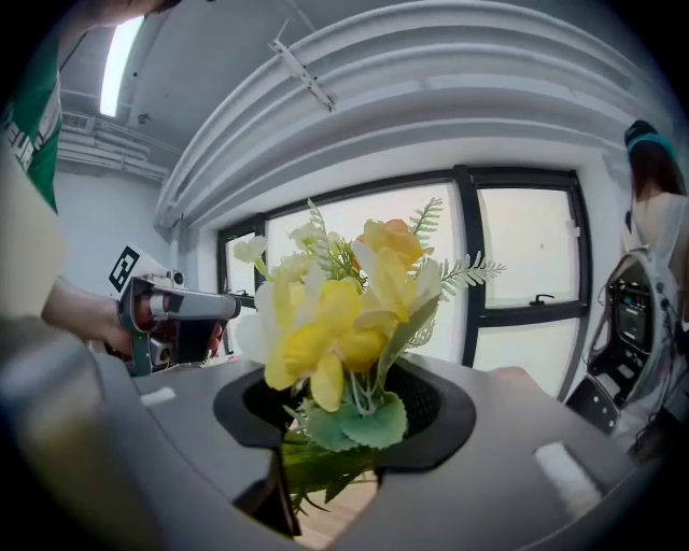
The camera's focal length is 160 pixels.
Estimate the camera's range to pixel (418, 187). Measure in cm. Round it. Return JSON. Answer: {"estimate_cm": 95}
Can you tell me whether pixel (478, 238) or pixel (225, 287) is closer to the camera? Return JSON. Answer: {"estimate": "pixel (478, 238)"}
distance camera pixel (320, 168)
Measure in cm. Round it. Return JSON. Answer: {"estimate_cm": 84}
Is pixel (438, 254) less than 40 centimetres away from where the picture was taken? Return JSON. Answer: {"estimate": false}
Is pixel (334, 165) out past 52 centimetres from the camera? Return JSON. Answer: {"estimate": true}
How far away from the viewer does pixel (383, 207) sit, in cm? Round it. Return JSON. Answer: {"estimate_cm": 105}
